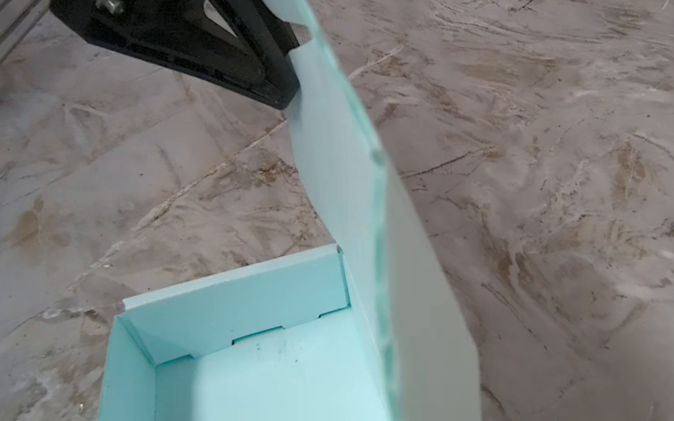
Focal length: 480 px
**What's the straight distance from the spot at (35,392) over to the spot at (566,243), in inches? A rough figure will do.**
12 in

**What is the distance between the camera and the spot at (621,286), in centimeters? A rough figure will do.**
25 cm

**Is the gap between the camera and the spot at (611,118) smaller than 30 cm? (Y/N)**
N

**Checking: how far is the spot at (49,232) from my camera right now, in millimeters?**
353 mm

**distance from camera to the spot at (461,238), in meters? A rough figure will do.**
0.30 m

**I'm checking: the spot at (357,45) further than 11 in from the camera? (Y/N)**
Y

